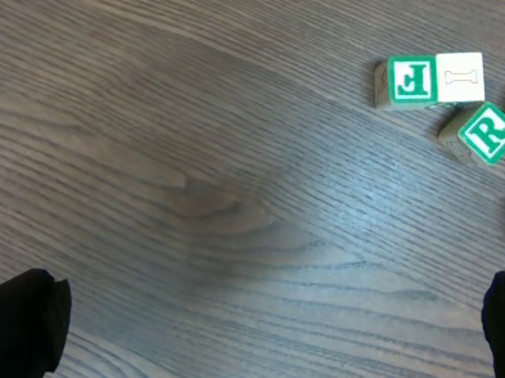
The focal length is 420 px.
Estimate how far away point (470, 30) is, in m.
0.29
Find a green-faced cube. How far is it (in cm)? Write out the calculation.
Location: (478, 138)
Edges: (457, 158), (502, 113)
Size in the image = sqrt((502 - 457)^2 + (158 - 113)^2) = 64 px
Physical size ≈ 4.0 cm
Depth = focal length * physical size / size in the image = 420 * 4.0 / 64 = 26.2 cm
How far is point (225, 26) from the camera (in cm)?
28.8
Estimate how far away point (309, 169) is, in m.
0.28
